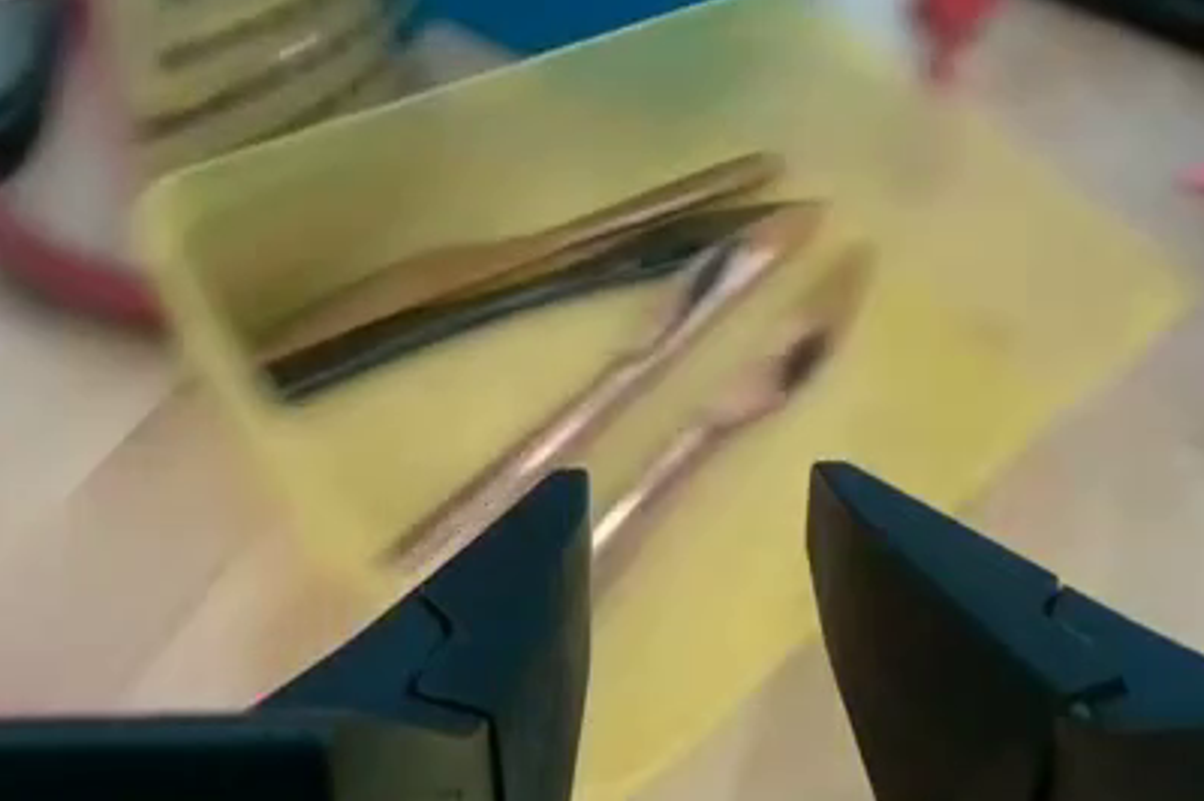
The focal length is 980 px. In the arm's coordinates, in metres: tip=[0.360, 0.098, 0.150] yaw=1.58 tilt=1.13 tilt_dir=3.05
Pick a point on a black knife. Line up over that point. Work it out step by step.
Black knife: at (443, 320)
Where the gripper would land: below the picture
Error right in the picture: about -0.035 m
Error up in the picture: about 0.159 m
Picture right, in the arm's axes = (cos(yaw), sin(yaw)) = (cos(1.58), sin(1.58)) = (-0.009, 1.000)
Picture up, in the arm's axes = (-sin(yaw), cos(yaw)) = (-1.000, -0.009)
Move = error right * picture right + error up * picture up = -0.035 * (-0.009, 1.000) + 0.159 * (-1.000, -0.009) = (-0.159, -0.036) m
Target = tip + move = (0.360, 0.098) + (-0.159, -0.036) = (0.201, 0.062) m
Distance to move = sqrt((-0.159)^2 + (-0.036)^2) = 0.163 m
Already lined up (within 0.02 m)? 0.163 >= 0.02, so no
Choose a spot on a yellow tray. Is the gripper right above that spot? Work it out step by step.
Yellow tray: at (958, 230)
Where the gripper would land: below the picture
Error right in the picture: about 0.143 m
Error up in the picture: about 0.207 m
Picture right, in the arm's axes = (cos(yaw), sin(yaw)) = (cos(1.58), sin(1.58)) = (-0.009, 1.000)
Picture up, in the arm's axes = (-sin(yaw), cos(yaw)) = (-1.000, -0.009)
Move = error right * picture right + error up * picture up = 0.143 * (-0.009, 1.000) + 0.207 * (-1.000, -0.009) = (-0.208, 0.141) m
Target = tip + move = (0.360, 0.098) + (-0.208, 0.141) = (0.152, 0.239) m
Distance to move = sqrt((-0.208)^2 + 0.141^2) = 0.251 m
Lined up (within 0.02 m)? 0.251 >= 0.02, so no
